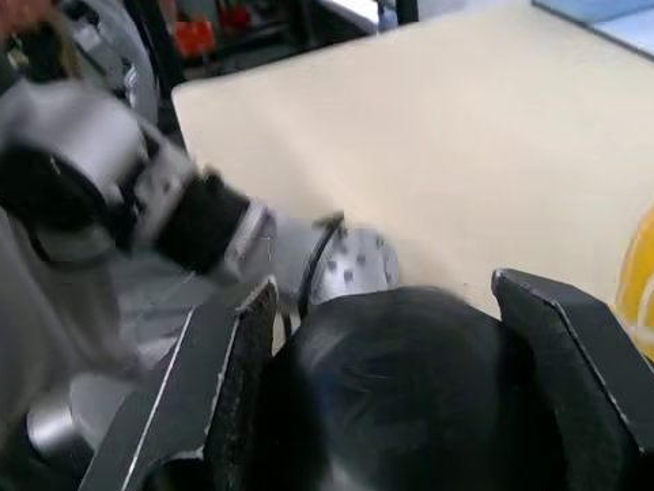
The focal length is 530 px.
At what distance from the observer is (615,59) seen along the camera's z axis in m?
0.61

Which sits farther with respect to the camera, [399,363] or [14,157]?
[14,157]

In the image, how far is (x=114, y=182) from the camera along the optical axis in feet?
0.94

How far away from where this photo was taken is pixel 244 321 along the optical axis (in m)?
0.08

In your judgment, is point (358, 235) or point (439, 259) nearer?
point (358, 235)

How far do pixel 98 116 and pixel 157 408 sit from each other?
0.27 meters

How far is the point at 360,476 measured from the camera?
65 mm

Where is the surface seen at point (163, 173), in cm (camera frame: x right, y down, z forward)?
(-9.3, -4.1, 30.3)

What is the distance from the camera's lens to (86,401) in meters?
0.43

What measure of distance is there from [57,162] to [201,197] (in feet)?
0.25

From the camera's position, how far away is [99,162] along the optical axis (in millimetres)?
281

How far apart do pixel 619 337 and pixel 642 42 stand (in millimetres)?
683

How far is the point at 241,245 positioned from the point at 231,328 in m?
0.24

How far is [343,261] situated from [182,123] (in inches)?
17.41

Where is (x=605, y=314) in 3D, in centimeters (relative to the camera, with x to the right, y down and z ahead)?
(3.8, 0.9, 7.2)

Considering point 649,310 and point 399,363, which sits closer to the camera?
point 399,363

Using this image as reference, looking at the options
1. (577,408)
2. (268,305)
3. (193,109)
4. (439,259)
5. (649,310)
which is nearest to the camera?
(577,408)

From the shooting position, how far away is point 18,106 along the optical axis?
0.908 ft

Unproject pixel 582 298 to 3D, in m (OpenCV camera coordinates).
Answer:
(0.036, 0.008, 0.075)

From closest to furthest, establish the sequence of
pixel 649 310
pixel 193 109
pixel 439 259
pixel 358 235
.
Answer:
pixel 649 310
pixel 358 235
pixel 439 259
pixel 193 109

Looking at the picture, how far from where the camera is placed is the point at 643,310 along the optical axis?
23.4 cm

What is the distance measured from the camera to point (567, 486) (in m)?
0.07

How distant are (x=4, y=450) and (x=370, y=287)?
31.9cm
